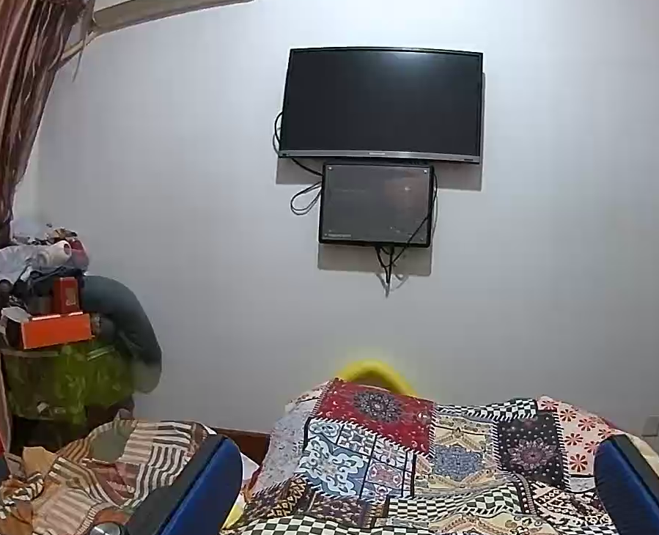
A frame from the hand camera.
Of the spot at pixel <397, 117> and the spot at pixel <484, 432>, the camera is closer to the spot at pixel <484, 432>.
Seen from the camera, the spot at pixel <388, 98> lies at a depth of 155.5 centimetres.
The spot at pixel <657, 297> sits 146.1 centimetres from the camera.
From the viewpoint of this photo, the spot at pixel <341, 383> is 102.7 centimetres away.
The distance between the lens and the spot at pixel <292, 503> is 57.2 centimetres.
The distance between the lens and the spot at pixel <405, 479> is 72.1 centimetres.
